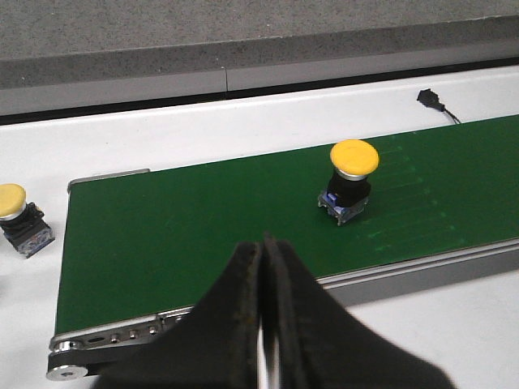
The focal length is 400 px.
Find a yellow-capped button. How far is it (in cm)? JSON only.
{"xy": [353, 156], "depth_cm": 31.5}
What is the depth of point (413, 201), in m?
0.38
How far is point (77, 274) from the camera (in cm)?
32.9
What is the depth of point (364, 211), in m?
0.37
